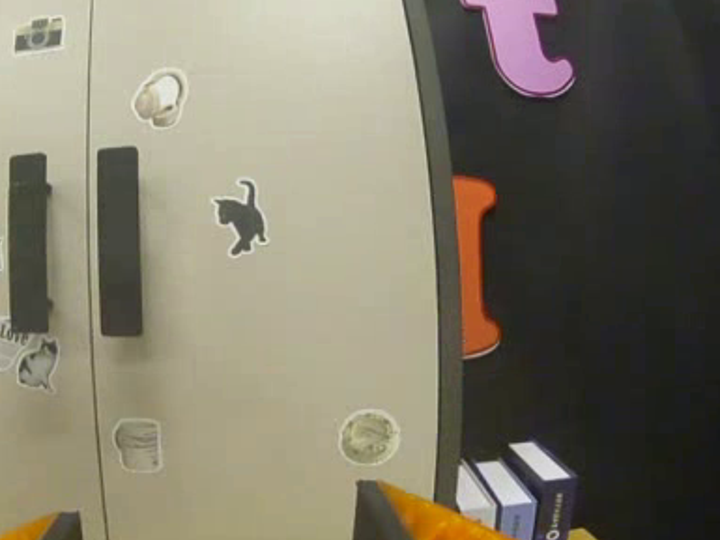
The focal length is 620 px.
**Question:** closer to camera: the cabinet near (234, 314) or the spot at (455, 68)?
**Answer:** the cabinet near (234, 314)

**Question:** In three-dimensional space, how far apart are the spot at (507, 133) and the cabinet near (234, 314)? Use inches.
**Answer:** 27.7 in

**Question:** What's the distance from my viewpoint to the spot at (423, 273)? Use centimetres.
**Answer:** 43.0 cm

